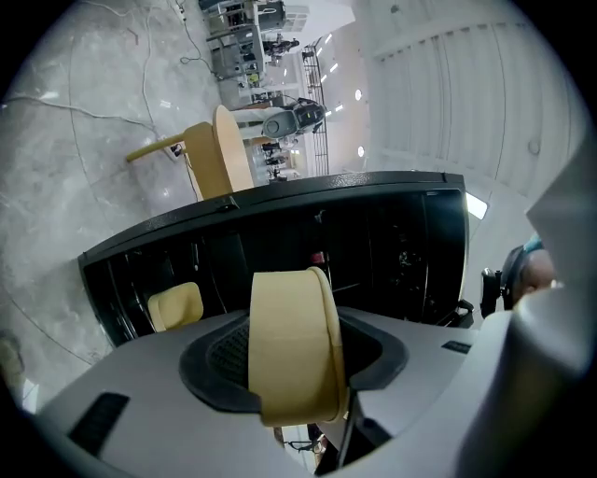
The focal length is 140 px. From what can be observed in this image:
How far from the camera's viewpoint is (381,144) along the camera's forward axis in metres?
1.905

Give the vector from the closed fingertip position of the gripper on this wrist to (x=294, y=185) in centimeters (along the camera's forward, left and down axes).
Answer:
(5.3, 1.2, -11.6)

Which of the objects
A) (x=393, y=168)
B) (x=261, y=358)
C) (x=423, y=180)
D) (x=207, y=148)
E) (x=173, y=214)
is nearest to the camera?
(x=261, y=358)

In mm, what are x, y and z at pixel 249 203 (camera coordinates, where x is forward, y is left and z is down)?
(158, 56, -41)

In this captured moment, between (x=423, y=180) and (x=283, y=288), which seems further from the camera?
(x=423, y=180)

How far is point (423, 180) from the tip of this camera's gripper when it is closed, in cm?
27.1

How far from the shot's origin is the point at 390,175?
17.7cm

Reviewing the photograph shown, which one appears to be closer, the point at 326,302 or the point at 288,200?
the point at 326,302

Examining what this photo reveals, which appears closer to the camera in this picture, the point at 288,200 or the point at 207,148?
the point at 288,200

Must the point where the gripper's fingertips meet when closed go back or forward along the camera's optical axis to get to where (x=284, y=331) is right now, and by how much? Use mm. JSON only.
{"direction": "back", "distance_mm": 36}

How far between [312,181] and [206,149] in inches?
16.67

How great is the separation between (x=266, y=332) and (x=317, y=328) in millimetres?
31

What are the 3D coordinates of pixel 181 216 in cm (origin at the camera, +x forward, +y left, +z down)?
(14.6, 14.4, -2.7)

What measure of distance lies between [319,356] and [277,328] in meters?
0.029

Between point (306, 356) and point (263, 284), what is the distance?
0.175ft

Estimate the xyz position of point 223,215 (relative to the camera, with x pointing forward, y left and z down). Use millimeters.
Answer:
(155, 87, -27)

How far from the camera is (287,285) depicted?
0.310 feet

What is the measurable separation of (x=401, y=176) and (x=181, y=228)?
0.319 metres

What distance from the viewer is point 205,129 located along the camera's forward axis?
0.330 meters

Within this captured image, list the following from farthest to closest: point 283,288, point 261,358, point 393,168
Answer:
point 393,168, point 283,288, point 261,358

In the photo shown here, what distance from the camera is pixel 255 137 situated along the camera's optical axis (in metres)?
1.523

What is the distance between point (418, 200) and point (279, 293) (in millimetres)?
293

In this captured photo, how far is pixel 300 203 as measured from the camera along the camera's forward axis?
0.164 metres

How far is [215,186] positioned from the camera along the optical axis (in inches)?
16.64

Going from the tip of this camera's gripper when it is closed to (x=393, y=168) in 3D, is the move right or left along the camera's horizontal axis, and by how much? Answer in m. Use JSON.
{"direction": "right", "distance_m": 1.530}

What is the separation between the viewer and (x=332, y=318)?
7.7 cm

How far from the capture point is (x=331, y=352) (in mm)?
66
